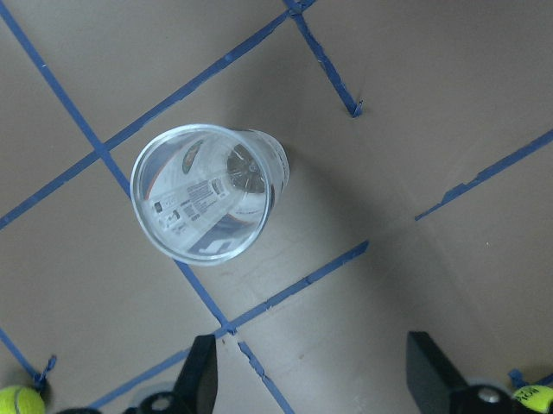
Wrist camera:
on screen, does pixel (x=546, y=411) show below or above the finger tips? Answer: below
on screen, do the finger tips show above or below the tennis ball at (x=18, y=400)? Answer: above
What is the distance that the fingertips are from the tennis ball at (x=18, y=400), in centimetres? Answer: about 44.9 centimeters
